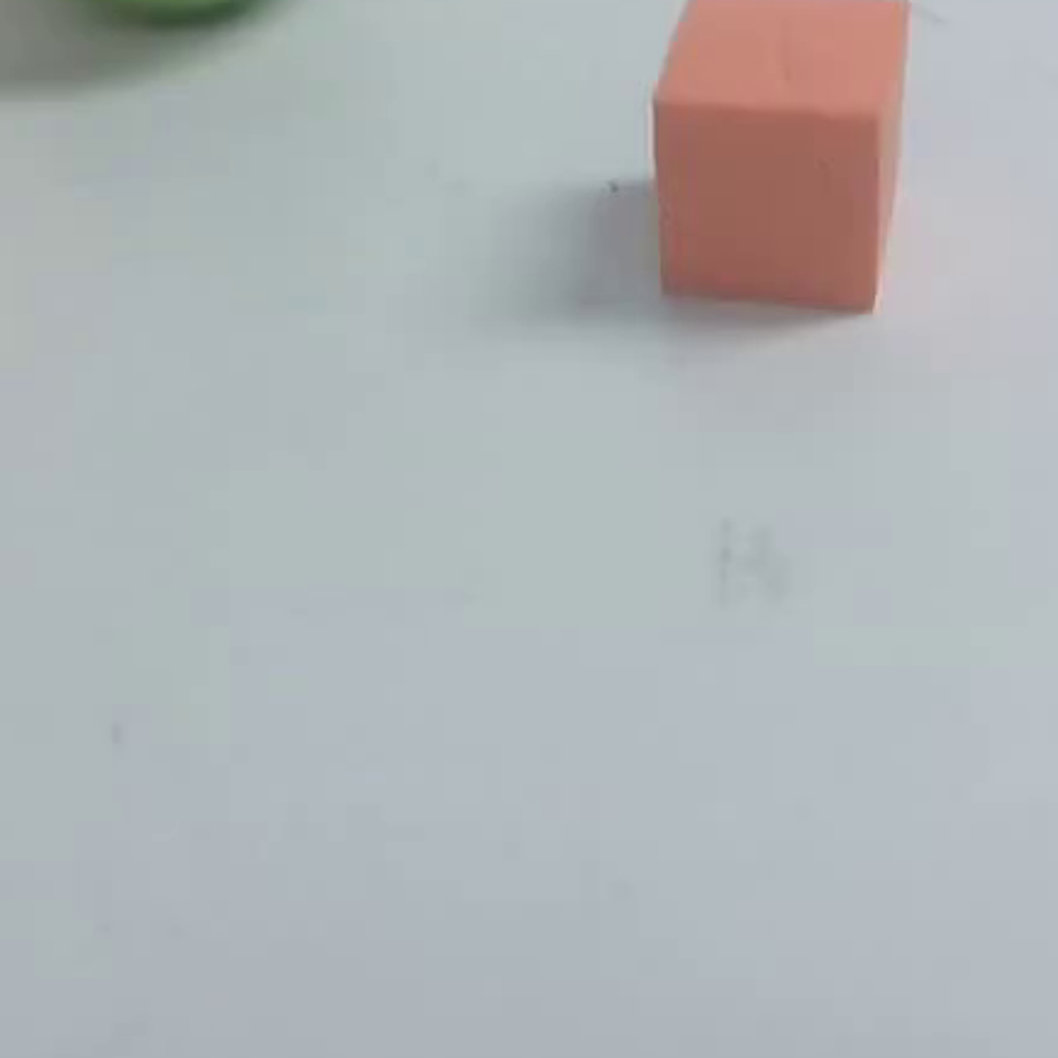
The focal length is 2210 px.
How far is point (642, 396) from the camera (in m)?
0.328
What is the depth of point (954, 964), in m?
0.250
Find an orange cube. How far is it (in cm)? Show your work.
Pixel: (778, 98)
Edges: (654, 134), (897, 153)
Apparent size = sqrt((897 - 654)**2 + (153 - 134)**2) = 244 px
Actual size ~ 3.6 cm
Depth = focal length * actual size / apparent size = 2210 * 3.6 / 244 = 32.6 cm
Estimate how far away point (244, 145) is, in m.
0.387
